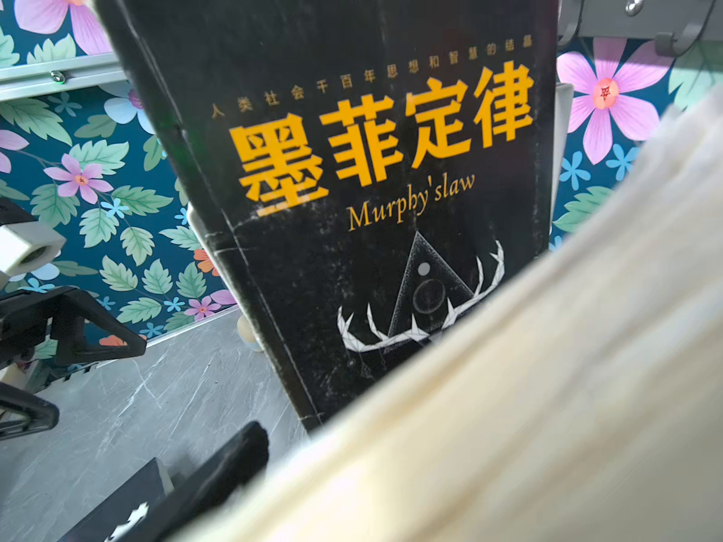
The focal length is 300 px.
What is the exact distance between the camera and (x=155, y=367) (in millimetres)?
575

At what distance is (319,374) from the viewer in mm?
142

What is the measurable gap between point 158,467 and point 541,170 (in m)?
0.495

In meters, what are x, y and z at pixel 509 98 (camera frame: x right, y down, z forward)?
(0.061, -0.067, 0.117)

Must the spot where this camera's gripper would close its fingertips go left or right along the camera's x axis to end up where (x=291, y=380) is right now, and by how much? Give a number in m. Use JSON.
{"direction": "left", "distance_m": 0.041}

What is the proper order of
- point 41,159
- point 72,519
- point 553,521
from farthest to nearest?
1. point 41,159
2. point 72,519
3. point 553,521

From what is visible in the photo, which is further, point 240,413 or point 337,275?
point 240,413

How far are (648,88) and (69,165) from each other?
0.707m

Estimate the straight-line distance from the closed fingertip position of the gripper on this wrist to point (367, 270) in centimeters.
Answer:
6.2

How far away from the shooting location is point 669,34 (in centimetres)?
14.3

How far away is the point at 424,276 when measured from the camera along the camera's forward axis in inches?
5.58

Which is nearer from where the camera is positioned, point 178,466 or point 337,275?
point 337,275

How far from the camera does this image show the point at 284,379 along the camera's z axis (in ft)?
0.452

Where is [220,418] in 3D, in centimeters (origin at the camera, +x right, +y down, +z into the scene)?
(-19.6, 19.6, 47.5)

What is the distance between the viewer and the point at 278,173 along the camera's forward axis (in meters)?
0.109

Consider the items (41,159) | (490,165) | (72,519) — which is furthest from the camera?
(41,159)

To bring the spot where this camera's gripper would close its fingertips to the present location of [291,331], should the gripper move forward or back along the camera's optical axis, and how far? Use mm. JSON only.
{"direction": "forward", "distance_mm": 36}

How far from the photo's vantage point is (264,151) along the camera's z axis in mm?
106

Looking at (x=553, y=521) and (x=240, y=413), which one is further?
(x=240, y=413)

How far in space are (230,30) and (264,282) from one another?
7.4cm

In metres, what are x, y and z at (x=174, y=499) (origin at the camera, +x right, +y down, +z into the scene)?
(-0.037, 0.044, 0.070)

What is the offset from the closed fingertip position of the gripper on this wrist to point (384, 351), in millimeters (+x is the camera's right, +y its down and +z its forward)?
(0, -11, 56)

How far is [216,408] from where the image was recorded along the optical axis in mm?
487

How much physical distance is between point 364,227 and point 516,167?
0.243 feet

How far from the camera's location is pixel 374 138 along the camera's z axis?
4.44 inches

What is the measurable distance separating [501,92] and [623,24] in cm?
13.6

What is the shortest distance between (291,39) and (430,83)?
0.161 feet
